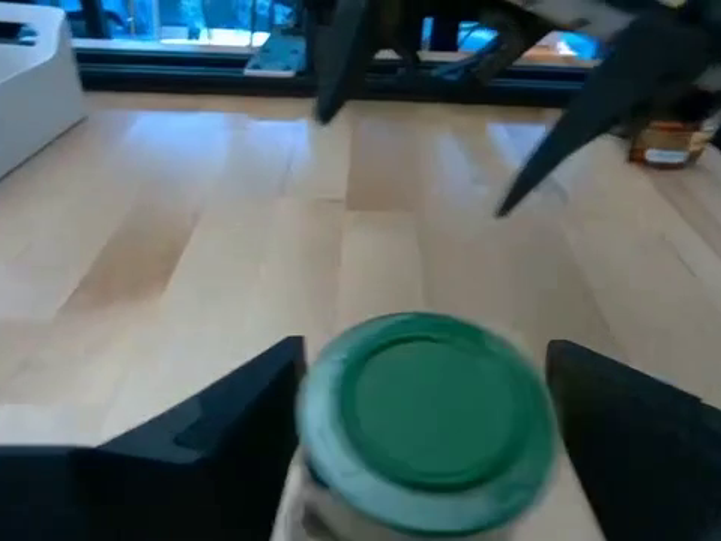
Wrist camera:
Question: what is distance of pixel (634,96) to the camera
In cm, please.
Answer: 15.9 cm

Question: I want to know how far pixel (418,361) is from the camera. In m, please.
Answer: 0.088 m

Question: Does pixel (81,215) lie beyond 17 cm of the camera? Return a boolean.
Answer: true

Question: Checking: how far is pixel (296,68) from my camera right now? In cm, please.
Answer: 48.0 cm

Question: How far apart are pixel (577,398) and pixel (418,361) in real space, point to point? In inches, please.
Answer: 1.2 in

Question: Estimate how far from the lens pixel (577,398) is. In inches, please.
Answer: 3.5 in

